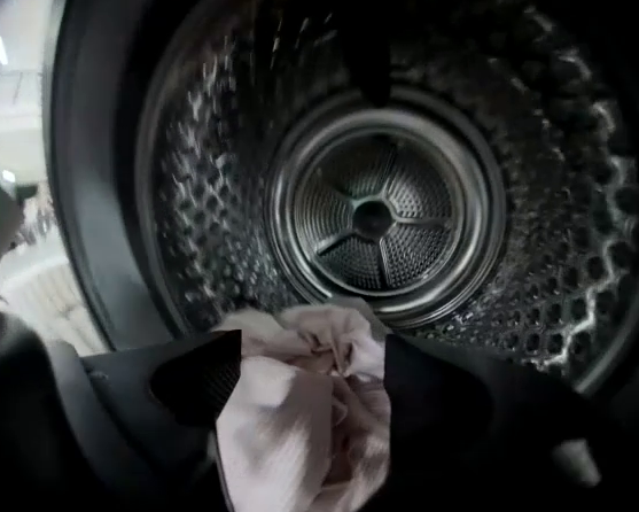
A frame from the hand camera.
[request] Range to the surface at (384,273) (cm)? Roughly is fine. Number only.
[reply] 42
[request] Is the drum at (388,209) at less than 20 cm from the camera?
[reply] No.
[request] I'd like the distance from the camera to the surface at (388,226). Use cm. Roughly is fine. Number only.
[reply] 39
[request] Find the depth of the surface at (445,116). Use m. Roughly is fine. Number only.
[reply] 0.25
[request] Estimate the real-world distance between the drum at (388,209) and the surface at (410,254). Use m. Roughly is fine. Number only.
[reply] 0.12
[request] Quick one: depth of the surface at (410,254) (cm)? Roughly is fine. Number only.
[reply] 39
